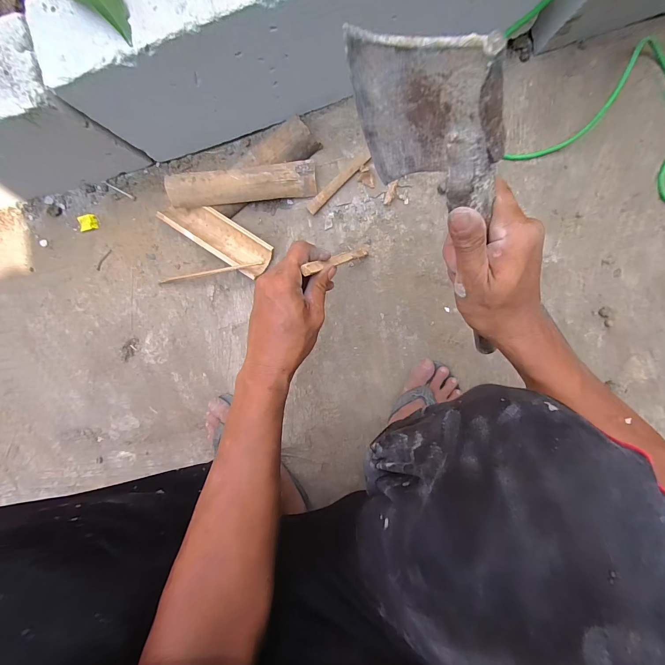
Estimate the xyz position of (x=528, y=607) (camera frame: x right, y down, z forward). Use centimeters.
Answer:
(6.7, 9.4, 11.0)

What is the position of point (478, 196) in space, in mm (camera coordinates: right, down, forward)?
(100, -93, 221)

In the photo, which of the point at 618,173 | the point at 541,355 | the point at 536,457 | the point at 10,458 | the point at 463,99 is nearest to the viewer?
the point at 536,457

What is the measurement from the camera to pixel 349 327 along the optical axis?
0.55 metres

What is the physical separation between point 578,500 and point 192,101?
0.56 m

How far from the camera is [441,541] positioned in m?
0.13

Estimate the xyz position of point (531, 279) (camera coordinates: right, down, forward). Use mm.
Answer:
(154, -41, 250)

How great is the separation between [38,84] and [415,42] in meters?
0.43

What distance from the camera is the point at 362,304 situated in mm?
546

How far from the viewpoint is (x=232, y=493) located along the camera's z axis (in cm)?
27.0

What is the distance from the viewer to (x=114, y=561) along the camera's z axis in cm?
26.5

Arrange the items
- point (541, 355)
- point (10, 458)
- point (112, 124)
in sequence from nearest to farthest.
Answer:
1. point (541, 355)
2. point (112, 124)
3. point (10, 458)

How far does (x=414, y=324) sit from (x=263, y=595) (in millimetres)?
417

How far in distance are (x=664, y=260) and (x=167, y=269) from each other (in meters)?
0.83

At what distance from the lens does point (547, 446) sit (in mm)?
136

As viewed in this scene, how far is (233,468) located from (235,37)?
0.45 m

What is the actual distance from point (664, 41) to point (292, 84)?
55.1 centimetres

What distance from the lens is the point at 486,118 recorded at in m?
0.18

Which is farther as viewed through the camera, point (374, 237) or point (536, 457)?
point (374, 237)

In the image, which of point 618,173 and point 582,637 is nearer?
point 582,637

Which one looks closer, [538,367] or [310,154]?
[538,367]

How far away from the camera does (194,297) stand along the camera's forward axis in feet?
1.92

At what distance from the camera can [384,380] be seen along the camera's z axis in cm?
55.9
